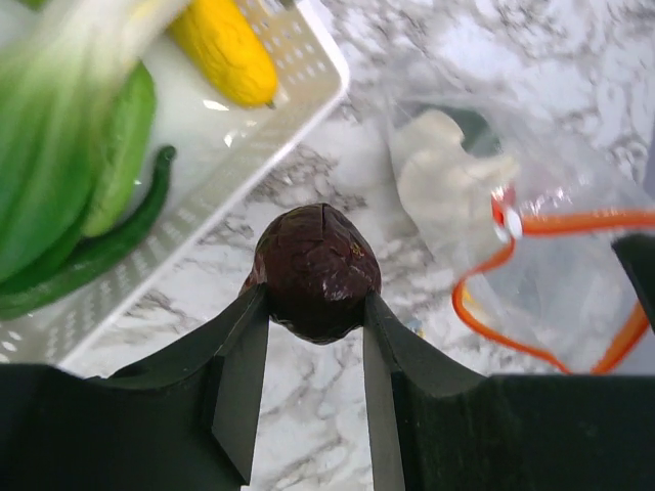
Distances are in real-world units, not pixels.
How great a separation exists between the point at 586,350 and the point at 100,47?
2.598ft

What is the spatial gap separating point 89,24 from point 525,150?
483 mm

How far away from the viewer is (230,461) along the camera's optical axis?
0.089 m

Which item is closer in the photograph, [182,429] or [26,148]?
[182,429]

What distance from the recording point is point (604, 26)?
0.539 m

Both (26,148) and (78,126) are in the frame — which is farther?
(78,126)

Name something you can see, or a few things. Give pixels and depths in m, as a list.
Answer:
- white lattice basket [307,92]: 0.315 m

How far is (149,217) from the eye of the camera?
29.1 centimetres

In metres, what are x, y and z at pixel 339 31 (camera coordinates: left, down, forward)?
(-0.008, -0.196, 0.356)

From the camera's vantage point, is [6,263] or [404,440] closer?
[404,440]

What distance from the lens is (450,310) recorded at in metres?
0.497

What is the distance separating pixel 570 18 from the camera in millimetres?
502

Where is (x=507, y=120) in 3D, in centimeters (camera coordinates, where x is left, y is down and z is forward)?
(-21.4, -15.8, 48.1)

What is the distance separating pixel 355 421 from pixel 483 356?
0.210 metres

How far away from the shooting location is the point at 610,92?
574mm

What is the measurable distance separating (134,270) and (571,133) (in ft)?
1.875

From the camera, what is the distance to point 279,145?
0.270 m

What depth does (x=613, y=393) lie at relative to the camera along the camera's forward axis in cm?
3.2
